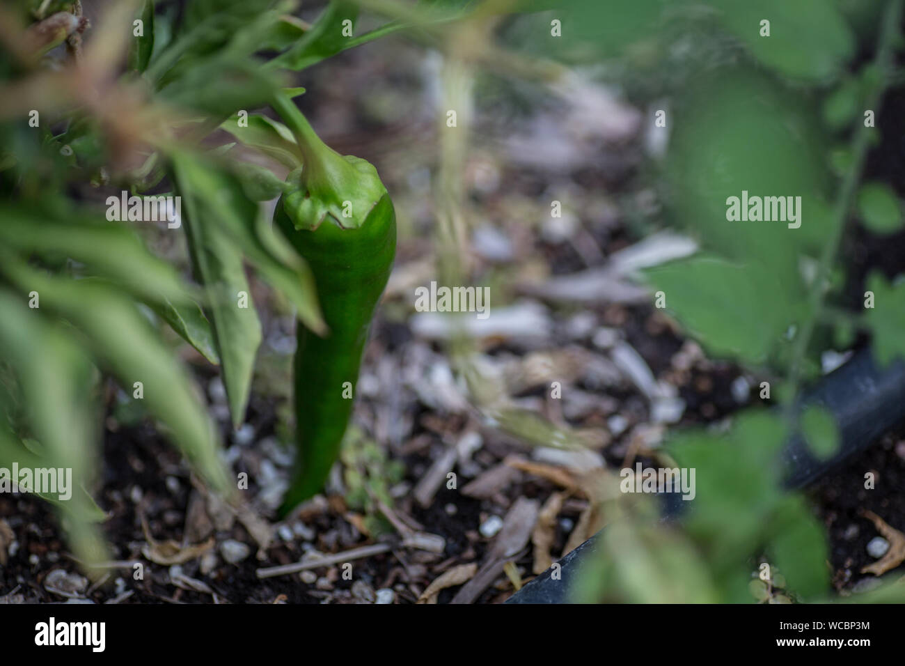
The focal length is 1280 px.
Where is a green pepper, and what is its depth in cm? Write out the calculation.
Pixel: (342, 281)
Edges: (298, 111), (317, 491)
Span in the image = √((317 - 298)² + (491 - 111)²) = 380 px
Real span ≈ 11.6 cm
Depth = focal length × real span / span in the image = 1280 × 11.6 / 380 = 39.1 cm
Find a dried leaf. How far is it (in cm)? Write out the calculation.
Pixel: (171, 549)
Edges: (142, 546), (211, 547)
Span in the image = √((211 - 142)² + (547 - 546)²) = 69 px
Real span ≈ 2.6 cm
Depth = focal length × real span / span in the image = 1280 × 2.6 / 69 = 48.2 cm
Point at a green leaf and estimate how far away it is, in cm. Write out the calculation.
Pixel: (221, 288)
Edges: (190, 163), (244, 416)
Span in the image = √((244 - 190)² + (416 - 163)²) = 259 px
Real span ≈ 7.3 cm
Depth = focal length × real span / span in the image = 1280 × 7.3 / 259 = 36.1 cm
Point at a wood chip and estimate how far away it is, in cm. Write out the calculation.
Pixel: (546, 532)
Edges: (537, 572), (555, 493)
Span in the image = √((555 - 537)² + (572 - 493)²) = 81 px
Real span ≈ 3.1 cm
Depth = focal length × real span / span in the image = 1280 × 3.1 / 81 = 49.0 cm
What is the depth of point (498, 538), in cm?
48.4
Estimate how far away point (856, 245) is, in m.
0.55
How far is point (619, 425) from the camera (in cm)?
53.5
